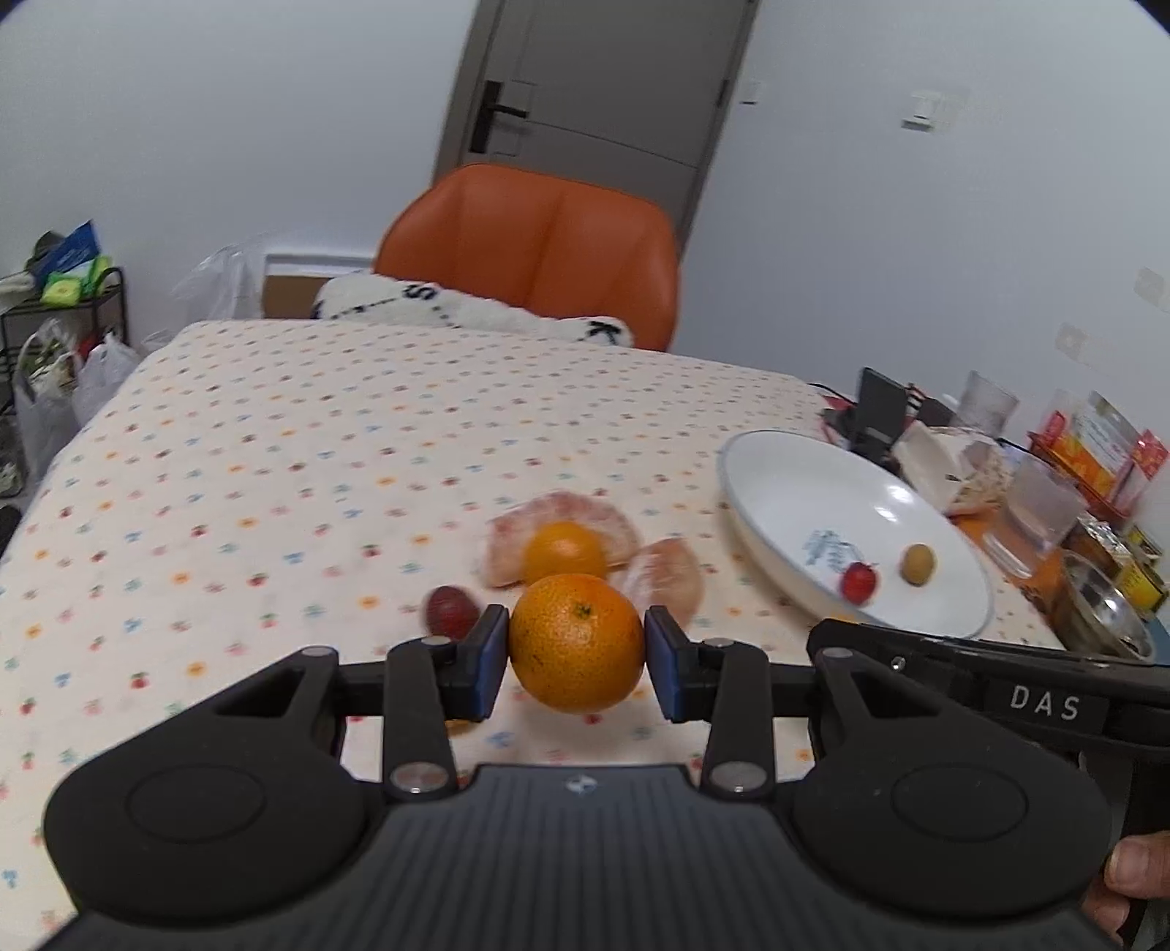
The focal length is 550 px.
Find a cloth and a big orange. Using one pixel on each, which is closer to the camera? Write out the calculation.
Cloth: pixel (371, 298), depth: about 69.8 cm
Big orange: pixel (575, 635), depth: about 13.3 cm
Compare the depths: 13.3 < 69.8
Closer: big orange
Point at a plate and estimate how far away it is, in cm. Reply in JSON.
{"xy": [814, 510], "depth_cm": 36.0}
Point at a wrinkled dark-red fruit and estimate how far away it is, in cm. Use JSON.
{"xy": [448, 612], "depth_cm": 19.6}
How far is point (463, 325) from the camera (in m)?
0.723
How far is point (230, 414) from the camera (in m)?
0.294
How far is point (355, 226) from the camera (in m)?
1.395
